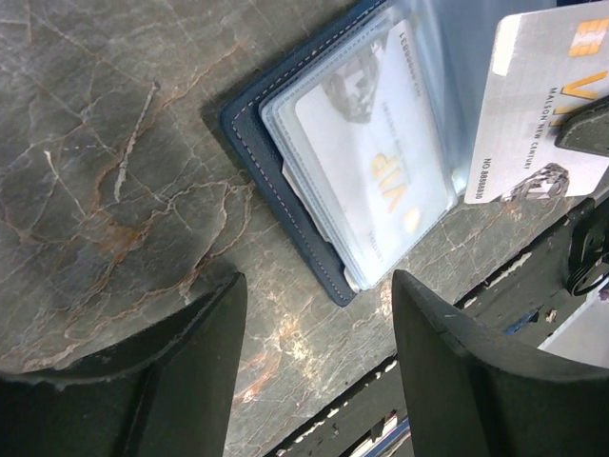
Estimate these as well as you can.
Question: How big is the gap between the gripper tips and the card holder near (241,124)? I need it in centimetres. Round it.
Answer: 6 cm

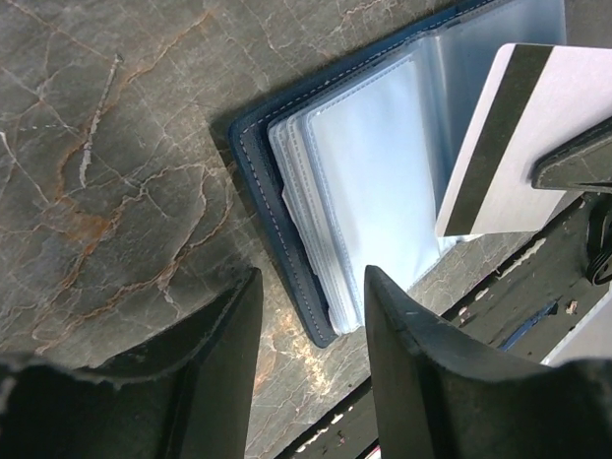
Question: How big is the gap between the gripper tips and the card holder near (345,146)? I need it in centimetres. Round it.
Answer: 5 cm

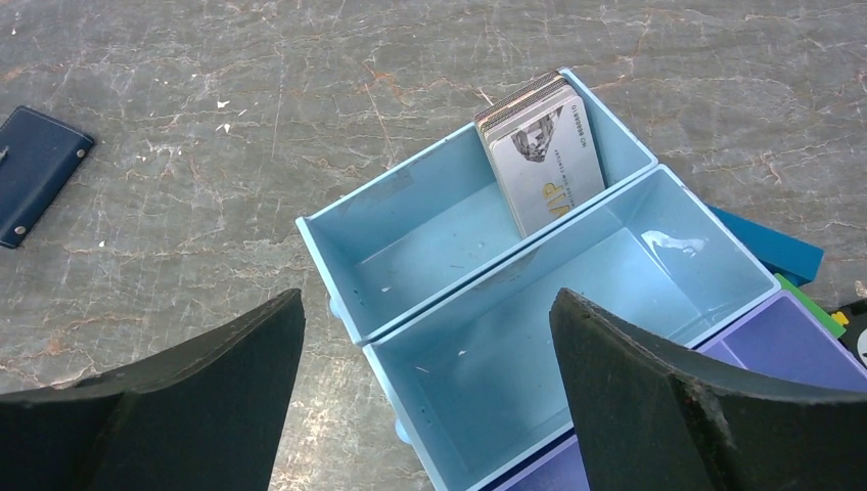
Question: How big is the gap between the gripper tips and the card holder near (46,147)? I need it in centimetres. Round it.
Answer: 38 cm

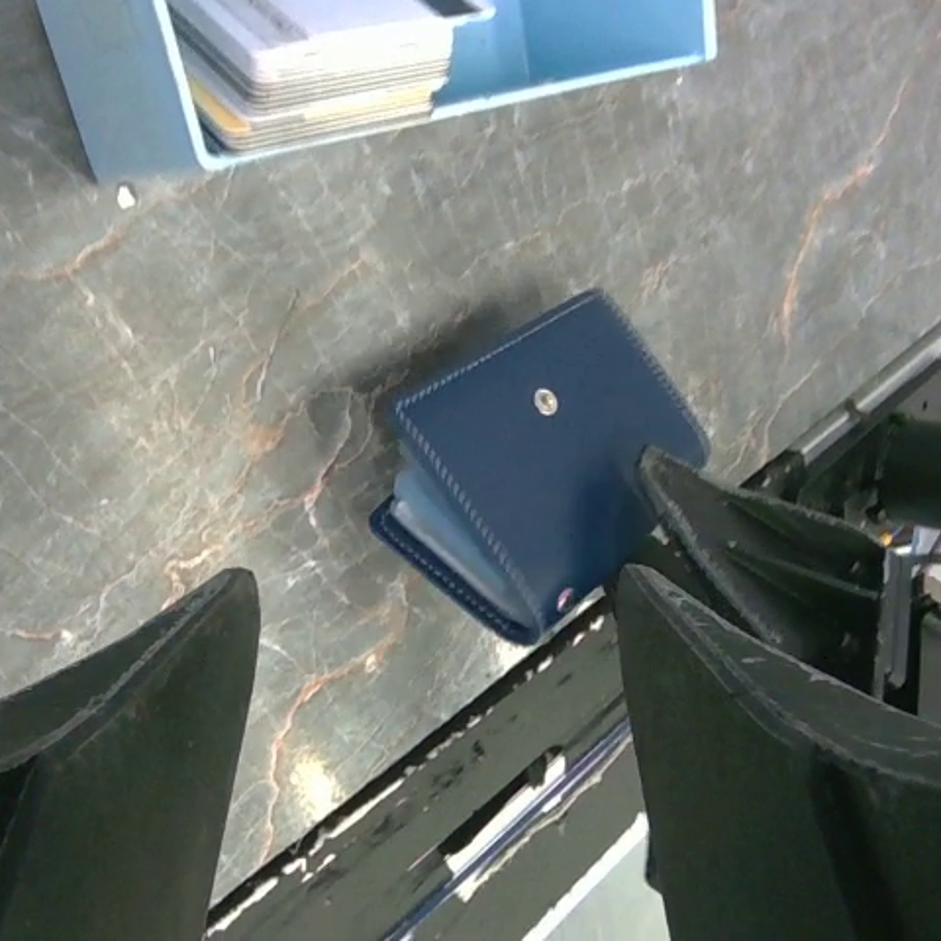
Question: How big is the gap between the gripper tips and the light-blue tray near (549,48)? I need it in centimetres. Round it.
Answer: 22 cm

